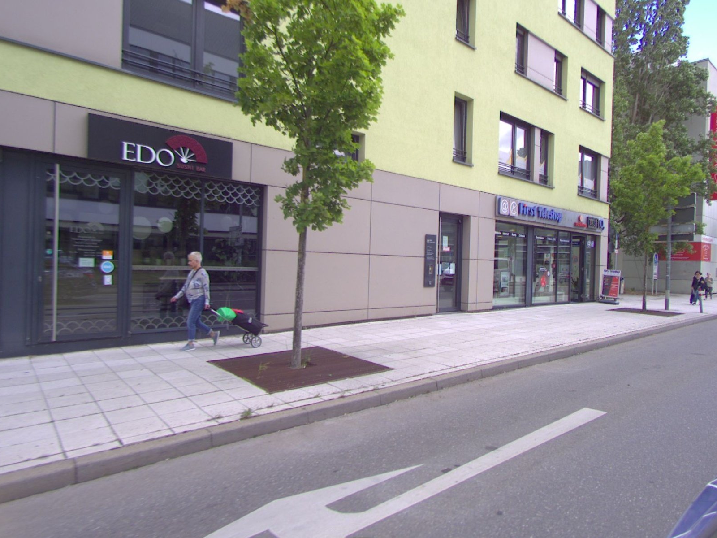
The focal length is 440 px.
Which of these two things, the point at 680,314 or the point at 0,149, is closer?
the point at 0,149

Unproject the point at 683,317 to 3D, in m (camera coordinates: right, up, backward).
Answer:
(9.84, -1.42, -13.34)

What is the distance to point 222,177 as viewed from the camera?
27.0ft

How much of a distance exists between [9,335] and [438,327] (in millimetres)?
7775

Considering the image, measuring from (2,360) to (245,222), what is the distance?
186 inches

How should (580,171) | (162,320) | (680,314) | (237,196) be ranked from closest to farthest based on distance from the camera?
(162,320) → (237,196) → (680,314) → (580,171)

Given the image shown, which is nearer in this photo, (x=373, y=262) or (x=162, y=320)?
(x=162, y=320)

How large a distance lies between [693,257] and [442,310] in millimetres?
25841

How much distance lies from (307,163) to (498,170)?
9.38 metres

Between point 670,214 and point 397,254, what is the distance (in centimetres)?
1079

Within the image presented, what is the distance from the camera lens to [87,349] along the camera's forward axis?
7.17 meters

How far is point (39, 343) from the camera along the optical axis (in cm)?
678

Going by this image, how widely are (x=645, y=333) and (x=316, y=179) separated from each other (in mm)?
9019

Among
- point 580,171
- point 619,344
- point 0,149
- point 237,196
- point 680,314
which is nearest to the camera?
point 0,149

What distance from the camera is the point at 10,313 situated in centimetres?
654

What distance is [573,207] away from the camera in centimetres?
1690

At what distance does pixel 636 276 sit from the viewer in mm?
31724

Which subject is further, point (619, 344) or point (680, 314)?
point (680, 314)

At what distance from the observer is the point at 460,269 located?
517 inches

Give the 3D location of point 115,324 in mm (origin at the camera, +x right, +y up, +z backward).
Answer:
(-4008, -881, -7426)

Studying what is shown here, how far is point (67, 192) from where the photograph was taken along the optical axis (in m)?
10.2

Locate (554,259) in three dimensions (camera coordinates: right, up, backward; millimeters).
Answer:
(7575, 368, -17106)

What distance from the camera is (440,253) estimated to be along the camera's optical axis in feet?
40.5
